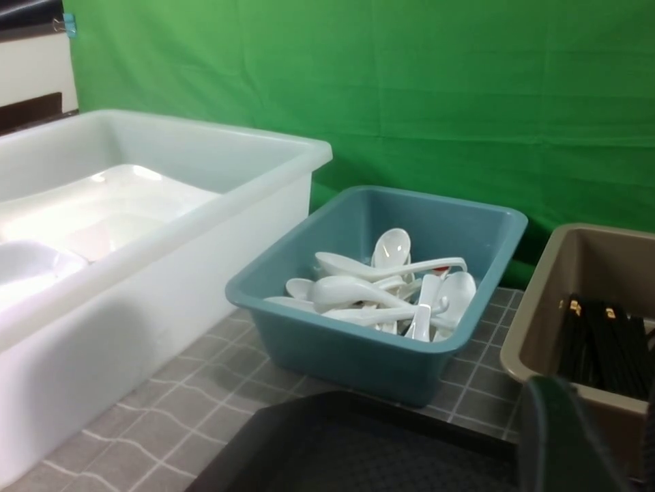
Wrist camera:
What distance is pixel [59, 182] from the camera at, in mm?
It's 875 millimetres away.
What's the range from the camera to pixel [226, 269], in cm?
Around 65.4 centimetres.
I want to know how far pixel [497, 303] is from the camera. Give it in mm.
That's 696 millimetres.
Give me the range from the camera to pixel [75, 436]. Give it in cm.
Looks like 54.1 centimetres.
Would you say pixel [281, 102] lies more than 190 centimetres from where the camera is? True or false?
false
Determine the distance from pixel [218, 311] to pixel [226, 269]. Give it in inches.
roughly 1.9 inches
